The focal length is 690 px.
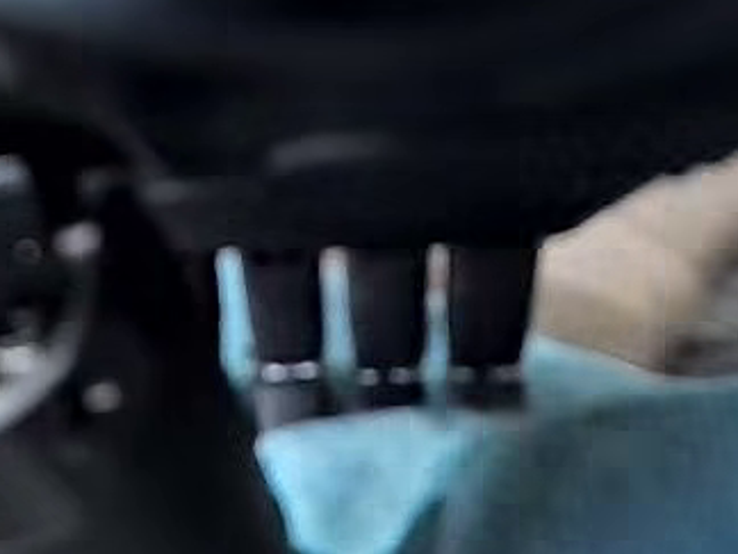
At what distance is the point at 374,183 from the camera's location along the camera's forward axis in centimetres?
6.4

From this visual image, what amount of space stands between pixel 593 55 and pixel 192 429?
0.045 m

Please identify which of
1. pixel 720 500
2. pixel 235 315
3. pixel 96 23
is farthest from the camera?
pixel 235 315

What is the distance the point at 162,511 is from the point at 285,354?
0.231 ft

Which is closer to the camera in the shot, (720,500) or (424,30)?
(424,30)

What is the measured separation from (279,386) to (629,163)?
0.259ft

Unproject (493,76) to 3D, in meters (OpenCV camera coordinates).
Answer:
(0.010, -0.015, 0.056)

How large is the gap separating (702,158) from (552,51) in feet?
0.073

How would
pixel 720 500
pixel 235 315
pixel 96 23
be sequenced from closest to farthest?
pixel 96 23 < pixel 720 500 < pixel 235 315

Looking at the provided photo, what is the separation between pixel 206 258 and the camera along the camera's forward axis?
0.256 ft

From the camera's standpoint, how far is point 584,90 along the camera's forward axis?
0.191 feet

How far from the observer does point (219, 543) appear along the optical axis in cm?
6.2

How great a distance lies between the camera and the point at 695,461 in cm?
8.7

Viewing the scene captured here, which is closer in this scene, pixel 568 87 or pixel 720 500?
pixel 568 87

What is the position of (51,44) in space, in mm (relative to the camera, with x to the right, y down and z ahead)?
(-22, -16, 50)

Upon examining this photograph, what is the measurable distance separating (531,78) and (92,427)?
1.73 inches

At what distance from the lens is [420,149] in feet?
0.200

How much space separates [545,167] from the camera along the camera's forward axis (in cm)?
6.5

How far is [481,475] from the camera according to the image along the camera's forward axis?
0.095 m

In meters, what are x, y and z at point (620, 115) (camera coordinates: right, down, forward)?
(0.021, -0.013, 0.061)

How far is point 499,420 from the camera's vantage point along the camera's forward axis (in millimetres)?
103
